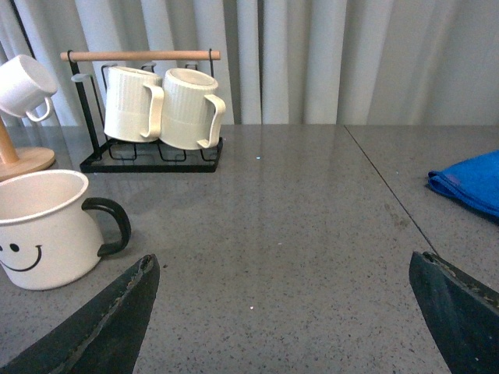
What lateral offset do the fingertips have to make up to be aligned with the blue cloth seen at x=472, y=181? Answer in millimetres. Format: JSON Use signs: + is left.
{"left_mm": -298}
